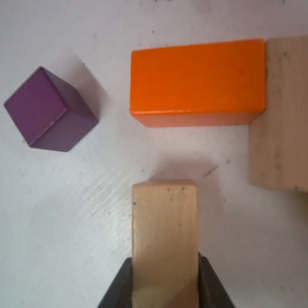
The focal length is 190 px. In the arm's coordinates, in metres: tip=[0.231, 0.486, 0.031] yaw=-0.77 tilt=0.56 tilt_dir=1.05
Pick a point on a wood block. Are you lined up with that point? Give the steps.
Wood block: at (163, 214)
Where the gripper would land: (170, 268)
Offset right in the image ~ 0.000 m
Offset up in the image ~ 0.028 m
Image right, in the arm's axes = (cos(yaw), sin(yaw)) = (cos(-0.77), sin(-0.77)) = (0.718, -0.696)
Image up, in the arm's axes = (-sin(yaw), cos(yaw)) = (0.696, 0.718)
Move = offset right * image right + offset up * image up = 0.000 * (0.718, -0.696) + 0.028 * (0.696, 0.718) = (0.019, 0.020) m
Target = tip + move = (0.231, 0.486) + (0.019, 0.020) = (0.250, 0.506) m
Distance to move = sqrt(0.019**2 + 0.020**2) = 0.028 m
Lined up (within 0.02 m)? 0.028 >= 0.02, so no
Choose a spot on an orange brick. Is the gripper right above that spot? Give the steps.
Orange brick: at (195, 81)
Where the gripper would land: (170, 268)
Offset right in the image ~ 0.013 m
Offset up in the image ~ 0.082 m
Image right, in the arm's axes = (cos(yaw), sin(yaw)) = (cos(-0.77), sin(-0.77)) = (0.718, -0.696)
Image up, in the arm's axes = (-sin(yaw), cos(yaw)) = (0.696, 0.718)
Move = offset right * image right + offset up * image up = 0.013 * (0.718, -0.696) + 0.082 * (0.696, 0.718) = (0.066, 0.050) m
Target = tip + move = (0.231, 0.486) + (0.066, 0.050) = (0.297, 0.536) m
Distance to move = sqrt(0.066**2 + 0.050**2) = 0.083 m
Lined up (within 0.02 m)? 0.083 >= 0.02, so no
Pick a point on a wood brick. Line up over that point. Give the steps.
Wood brick: at (298, 113)
Where the gripper would land: (170, 268)
Offset right in the image ~ 0.055 m
Offset up in the image ~ 0.067 m
Image right, in the arm's axes = (cos(yaw), sin(yaw)) = (cos(-0.77), sin(-0.77)) = (0.718, -0.696)
Image up, in the arm's axes = (-sin(yaw), cos(yaw)) = (0.696, 0.718)
Move = offset right * image right + offset up * image up = 0.055 * (0.718, -0.696) + 0.067 * (0.696, 0.718) = (0.086, 0.010) m
Target = tip + move = (0.231, 0.486) + (0.086, 0.010) = (0.317, 0.496) m
Distance to move = sqrt(0.086**2 + 0.010**2) = 0.087 m
Lined up before moving (within 0.02 m)? 0.087 >= 0.02, so no
